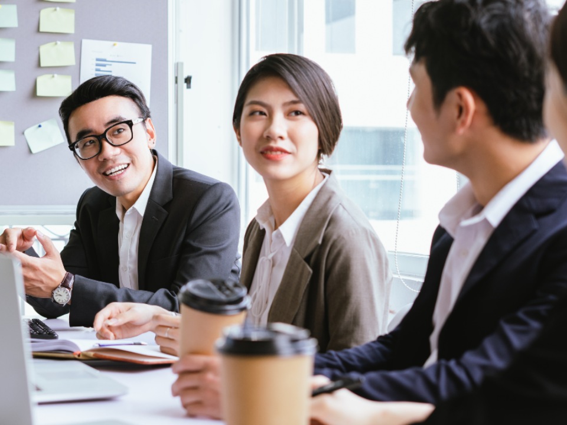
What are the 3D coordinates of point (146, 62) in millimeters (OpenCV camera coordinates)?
(-552, -607, 3075)

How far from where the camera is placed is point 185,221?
2162mm

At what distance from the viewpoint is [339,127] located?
5.59 feet

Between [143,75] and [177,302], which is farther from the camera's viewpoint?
[143,75]

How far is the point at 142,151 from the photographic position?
229 centimetres

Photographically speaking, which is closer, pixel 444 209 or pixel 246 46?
pixel 444 209

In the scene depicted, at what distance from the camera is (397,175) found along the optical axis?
8.00 feet

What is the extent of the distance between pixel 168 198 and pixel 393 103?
788mm

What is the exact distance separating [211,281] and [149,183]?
4.75ft

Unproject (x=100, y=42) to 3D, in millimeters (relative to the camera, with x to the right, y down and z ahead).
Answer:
(-726, -675, 3017)

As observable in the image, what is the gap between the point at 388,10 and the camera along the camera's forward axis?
97.8 inches

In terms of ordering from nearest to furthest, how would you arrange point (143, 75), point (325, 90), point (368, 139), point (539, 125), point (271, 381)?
point (271, 381), point (539, 125), point (325, 90), point (368, 139), point (143, 75)

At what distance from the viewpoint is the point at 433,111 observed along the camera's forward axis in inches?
44.2

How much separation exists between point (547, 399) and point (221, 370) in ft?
0.88

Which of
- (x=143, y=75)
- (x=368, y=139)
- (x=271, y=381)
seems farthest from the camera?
(x=143, y=75)

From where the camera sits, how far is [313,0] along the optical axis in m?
3.02

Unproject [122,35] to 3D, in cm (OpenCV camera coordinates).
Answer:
(-64, -71, 305)

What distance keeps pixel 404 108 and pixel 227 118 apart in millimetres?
1322

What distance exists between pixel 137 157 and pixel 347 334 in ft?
3.58

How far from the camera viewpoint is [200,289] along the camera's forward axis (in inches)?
34.5

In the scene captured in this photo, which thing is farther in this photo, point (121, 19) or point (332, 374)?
point (121, 19)

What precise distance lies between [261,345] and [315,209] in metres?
0.94

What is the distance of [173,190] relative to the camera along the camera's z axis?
2.27 meters
